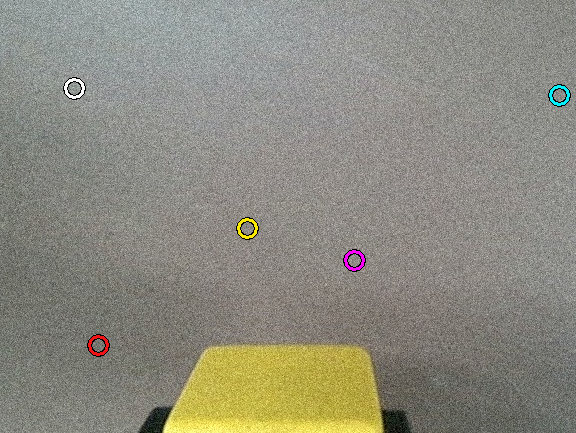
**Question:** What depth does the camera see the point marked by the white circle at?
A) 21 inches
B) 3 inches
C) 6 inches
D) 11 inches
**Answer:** D

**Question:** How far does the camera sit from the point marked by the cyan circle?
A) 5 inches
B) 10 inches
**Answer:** B

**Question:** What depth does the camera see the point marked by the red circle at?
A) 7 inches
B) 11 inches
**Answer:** B

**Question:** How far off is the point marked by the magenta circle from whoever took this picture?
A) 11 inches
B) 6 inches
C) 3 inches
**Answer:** A

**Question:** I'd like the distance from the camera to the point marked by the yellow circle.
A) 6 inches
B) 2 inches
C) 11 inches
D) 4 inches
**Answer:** C

